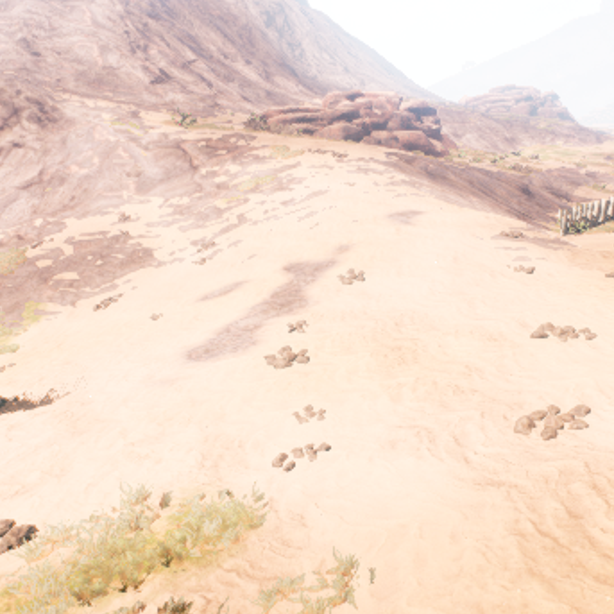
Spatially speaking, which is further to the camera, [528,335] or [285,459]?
[528,335]

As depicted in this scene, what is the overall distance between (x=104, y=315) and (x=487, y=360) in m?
10.7

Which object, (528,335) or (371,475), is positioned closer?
(371,475)

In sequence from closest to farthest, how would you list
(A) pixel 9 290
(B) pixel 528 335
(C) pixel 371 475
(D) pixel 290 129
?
(C) pixel 371 475
(B) pixel 528 335
(A) pixel 9 290
(D) pixel 290 129

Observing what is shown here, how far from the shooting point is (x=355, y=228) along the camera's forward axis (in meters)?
15.7

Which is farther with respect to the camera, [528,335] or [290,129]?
[290,129]

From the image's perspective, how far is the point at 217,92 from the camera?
39948mm

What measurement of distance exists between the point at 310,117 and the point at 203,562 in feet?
108

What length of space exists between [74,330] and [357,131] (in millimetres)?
22687

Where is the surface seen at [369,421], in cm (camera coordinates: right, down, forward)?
(65, 116, 570)

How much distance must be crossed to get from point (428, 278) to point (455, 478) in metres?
7.51

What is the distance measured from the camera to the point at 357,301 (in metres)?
10.9

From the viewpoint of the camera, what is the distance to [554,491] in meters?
3.78

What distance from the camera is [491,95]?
68.5m

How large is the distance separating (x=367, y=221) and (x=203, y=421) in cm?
1052

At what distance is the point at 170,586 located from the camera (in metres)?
3.64

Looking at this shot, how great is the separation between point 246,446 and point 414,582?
9.26 ft

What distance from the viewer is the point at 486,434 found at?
4870mm

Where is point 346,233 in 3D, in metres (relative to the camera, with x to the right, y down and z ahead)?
(1.12, -1.95, 15.39)

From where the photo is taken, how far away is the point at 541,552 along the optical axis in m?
3.19

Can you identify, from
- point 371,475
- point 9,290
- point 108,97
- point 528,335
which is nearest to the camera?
point 371,475

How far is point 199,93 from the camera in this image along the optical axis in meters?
38.1

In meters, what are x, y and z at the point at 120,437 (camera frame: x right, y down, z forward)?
(-2.06, 1.48, 6.69)
